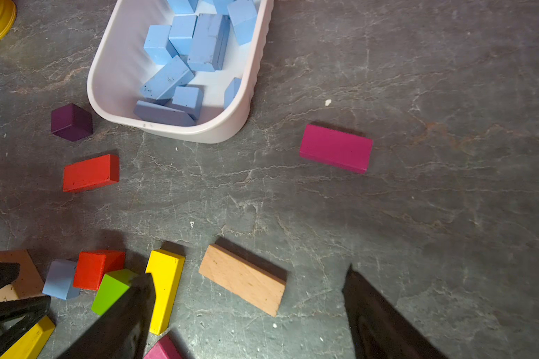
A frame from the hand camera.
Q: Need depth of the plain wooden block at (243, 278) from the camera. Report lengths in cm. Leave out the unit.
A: 20.3
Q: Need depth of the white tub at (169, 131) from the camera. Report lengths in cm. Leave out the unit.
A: 19.7
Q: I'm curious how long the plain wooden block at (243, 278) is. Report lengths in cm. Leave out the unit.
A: 7.4
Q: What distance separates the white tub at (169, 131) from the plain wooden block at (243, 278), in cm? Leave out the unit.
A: 13.3
